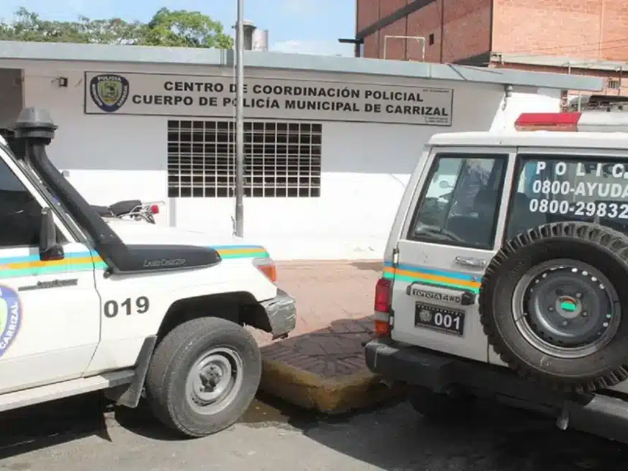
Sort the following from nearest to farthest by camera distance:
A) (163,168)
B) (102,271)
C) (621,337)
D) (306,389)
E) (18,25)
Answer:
1. (621,337)
2. (102,271)
3. (306,389)
4. (163,168)
5. (18,25)

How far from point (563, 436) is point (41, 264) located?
135 inches

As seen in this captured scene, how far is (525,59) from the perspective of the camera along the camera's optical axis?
71.8 ft

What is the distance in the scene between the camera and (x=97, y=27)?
178 ft

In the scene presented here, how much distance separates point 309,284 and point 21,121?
5.77m

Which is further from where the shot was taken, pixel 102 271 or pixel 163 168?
pixel 163 168

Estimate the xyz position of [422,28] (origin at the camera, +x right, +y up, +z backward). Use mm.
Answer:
(4284, 8191, -27517)

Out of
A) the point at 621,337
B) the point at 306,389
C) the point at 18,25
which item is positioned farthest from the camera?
the point at 18,25

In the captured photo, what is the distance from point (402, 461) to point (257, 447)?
907mm

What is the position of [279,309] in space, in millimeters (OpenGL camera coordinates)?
(-239, -515, -4832)

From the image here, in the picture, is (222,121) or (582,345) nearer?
(582,345)

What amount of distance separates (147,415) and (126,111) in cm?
621

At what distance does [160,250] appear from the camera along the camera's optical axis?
4.20m

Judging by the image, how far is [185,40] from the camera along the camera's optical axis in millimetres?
50663

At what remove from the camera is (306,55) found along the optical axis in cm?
957

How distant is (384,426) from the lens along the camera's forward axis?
15.7 feet

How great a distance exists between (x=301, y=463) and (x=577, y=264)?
1992 mm

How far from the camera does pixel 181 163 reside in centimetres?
1043

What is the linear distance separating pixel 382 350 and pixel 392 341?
0.15 meters

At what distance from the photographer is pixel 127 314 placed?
403 centimetres

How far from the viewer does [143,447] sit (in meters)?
4.30

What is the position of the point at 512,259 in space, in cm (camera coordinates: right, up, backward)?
(100, -12, -350)

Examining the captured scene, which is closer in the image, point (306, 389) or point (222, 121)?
point (306, 389)
